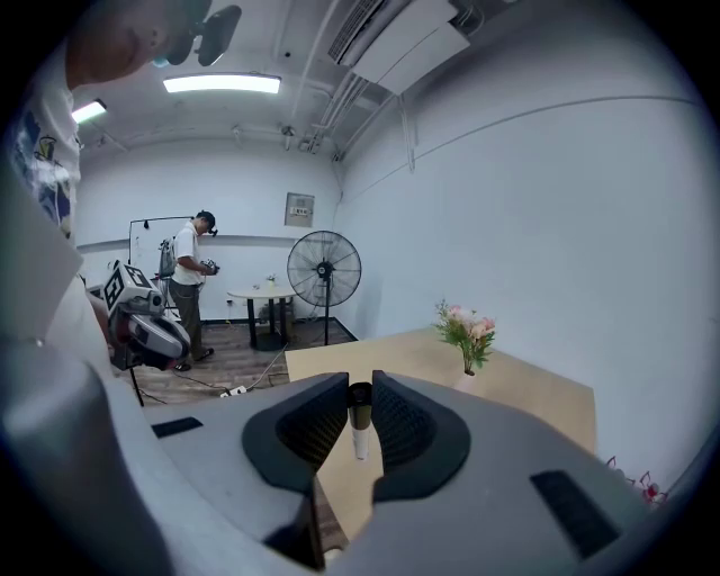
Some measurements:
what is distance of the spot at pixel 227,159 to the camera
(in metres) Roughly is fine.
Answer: About 1.8 meters.
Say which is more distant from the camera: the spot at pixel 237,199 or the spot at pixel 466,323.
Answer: The spot at pixel 237,199.
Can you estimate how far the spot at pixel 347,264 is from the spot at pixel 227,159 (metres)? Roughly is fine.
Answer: About 2.6 meters.
